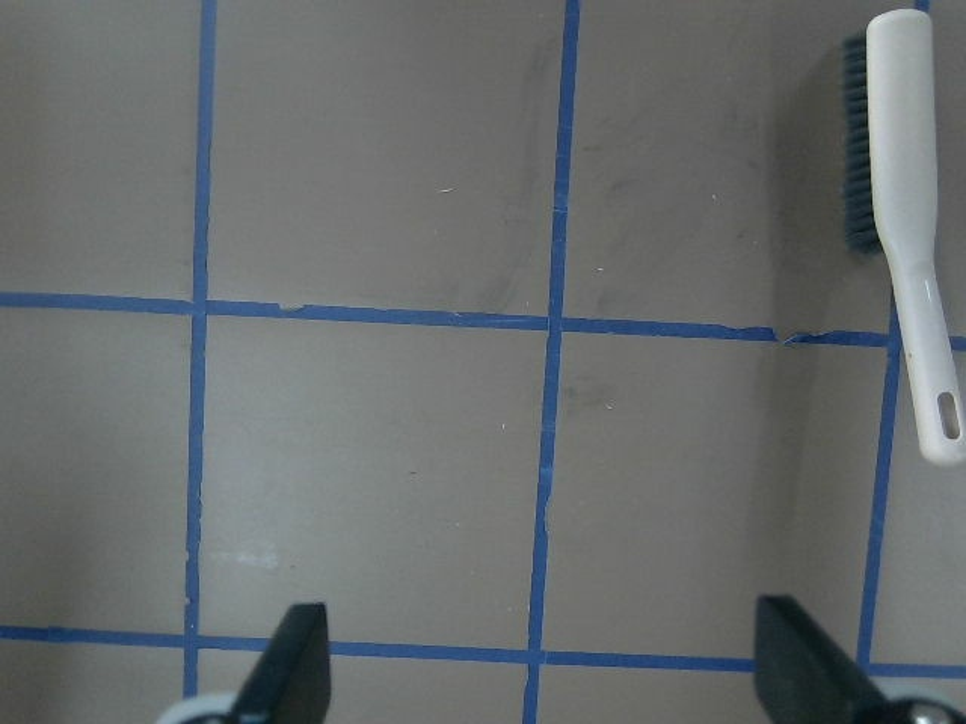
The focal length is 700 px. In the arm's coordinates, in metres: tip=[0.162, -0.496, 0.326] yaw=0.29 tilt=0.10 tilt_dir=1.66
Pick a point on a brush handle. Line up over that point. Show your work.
Brush handle: at (938, 400)
Going straight down, the gripper lands at: (499, 442)
Error right in the picture ~ 0.254 m
Error up in the picture ~ 0.029 m
Picture right, in the arm's axes = (cos(yaw), sin(yaw)) = (cos(0.29), sin(0.29)) = (0.958, 0.286)
Picture up, in the arm's axes = (-sin(yaw), cos(yaw)) = (-0.286, 0.958)
Move = error right * picture right + error up * picture up = 0.254 * (0.958, 0.286) + 0.029 * (-0.286, 0.958) = (0.235, 0.100) m
Goal = tip + move = (0.162, -0.496) + (0.235, 0.100) = (0.397, -0.396) m
Distance to move = sqrt(0.235**2 + 0.100**2) = 0.255 m
Lined up already (within 0.02 m)? 0.255 >= 0.02, so no
